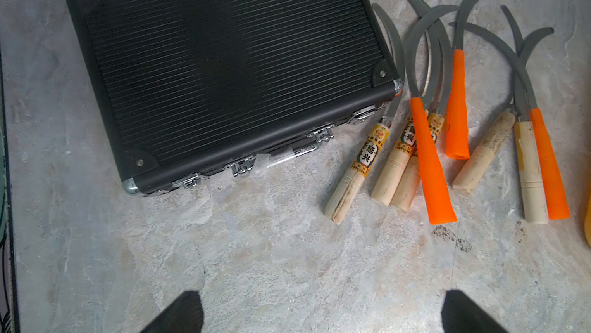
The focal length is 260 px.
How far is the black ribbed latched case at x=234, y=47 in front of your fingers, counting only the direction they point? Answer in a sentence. For the fingertips to be even with the black ribbed latched case, the arm must advance 22.2 centimeters.
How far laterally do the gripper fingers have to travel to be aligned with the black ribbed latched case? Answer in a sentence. Seen from the wrist camera, the black ribbed latched case is offset from the fingertips by 8.9 centimeters left.
